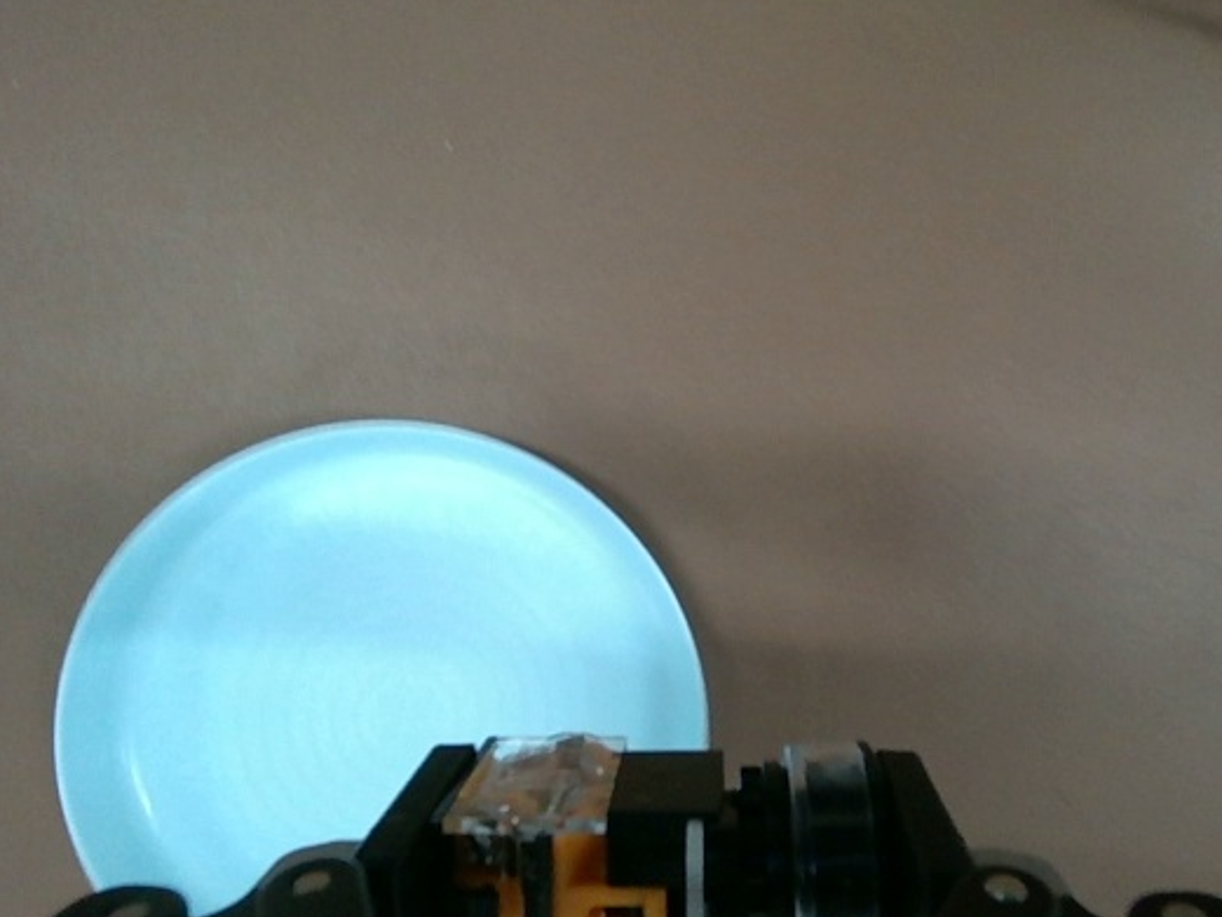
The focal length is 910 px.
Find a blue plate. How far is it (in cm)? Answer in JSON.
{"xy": [327, 603], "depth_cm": 27.6}
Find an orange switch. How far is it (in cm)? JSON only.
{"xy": [589, 880], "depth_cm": 13.2}
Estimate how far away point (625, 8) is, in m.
0.282
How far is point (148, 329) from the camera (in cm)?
27.0
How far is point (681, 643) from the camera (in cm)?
28.0
